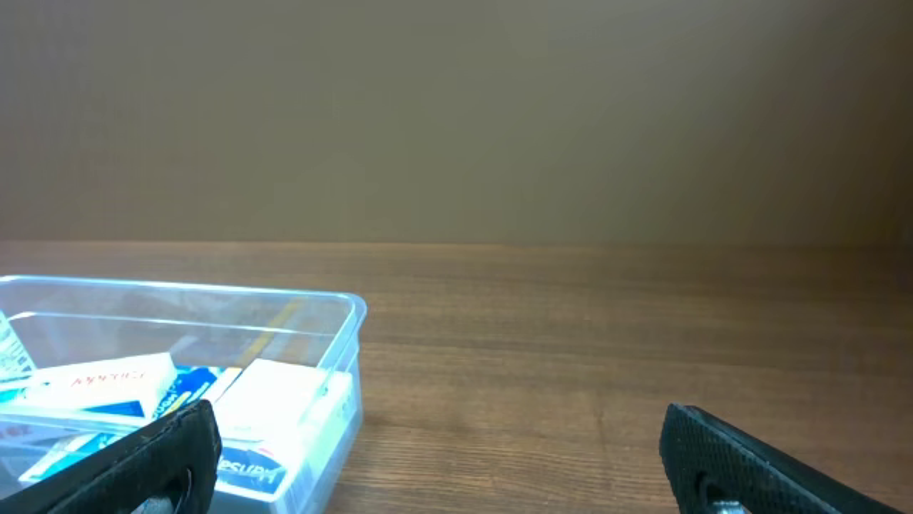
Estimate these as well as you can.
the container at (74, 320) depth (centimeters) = 37.4
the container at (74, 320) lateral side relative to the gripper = left
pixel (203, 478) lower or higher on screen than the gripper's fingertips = lower
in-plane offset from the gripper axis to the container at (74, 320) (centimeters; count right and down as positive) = -31.0, 13.2
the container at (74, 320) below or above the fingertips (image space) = above
